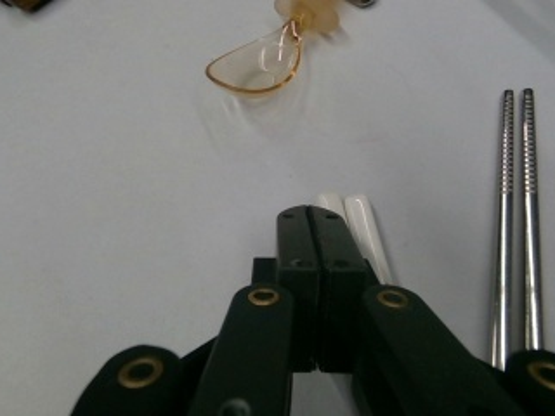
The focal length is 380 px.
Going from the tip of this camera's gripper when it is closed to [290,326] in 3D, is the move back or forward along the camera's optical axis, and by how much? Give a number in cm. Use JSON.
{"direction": "back", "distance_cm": 5.4}

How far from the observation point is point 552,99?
0.12 meters

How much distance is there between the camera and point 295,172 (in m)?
0.12

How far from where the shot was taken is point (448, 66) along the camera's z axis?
0.13 metres

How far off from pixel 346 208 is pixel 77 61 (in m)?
0.13

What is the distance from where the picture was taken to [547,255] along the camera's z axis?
10.2cm

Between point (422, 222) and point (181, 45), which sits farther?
point (181, 45)

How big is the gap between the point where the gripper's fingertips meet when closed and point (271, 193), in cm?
1.6

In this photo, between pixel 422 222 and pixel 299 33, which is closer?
pixel 422 222

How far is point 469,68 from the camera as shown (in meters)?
0.13

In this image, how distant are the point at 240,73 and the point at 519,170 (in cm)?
9.9

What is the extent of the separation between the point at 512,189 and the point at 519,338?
0.139ft

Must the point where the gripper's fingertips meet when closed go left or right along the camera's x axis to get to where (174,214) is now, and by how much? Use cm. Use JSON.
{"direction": "left", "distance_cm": 3.9}

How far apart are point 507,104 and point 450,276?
0.06 m

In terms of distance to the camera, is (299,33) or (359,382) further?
(299,33)

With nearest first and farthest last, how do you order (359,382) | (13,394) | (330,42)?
(359,382), (13,394), (330,42)

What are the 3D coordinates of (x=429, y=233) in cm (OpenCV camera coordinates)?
(4.3, 0.7, 10.8)

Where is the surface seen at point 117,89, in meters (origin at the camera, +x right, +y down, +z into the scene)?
(-0.064, -0.047, 0.149)

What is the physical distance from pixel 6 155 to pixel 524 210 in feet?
0.58

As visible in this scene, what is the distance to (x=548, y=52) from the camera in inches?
5.17

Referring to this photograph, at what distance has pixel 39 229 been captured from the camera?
124 millimetres

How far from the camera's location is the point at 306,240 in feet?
0.27

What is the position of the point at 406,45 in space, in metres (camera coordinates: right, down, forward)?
(0.048, -0.060, 0.141)

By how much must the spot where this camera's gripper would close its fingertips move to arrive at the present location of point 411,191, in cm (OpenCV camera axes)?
(3.4, -1.1, 0.2)

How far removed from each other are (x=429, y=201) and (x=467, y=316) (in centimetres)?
3.3

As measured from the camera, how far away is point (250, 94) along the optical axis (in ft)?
0.44

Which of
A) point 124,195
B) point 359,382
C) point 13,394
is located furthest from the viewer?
point 124,195
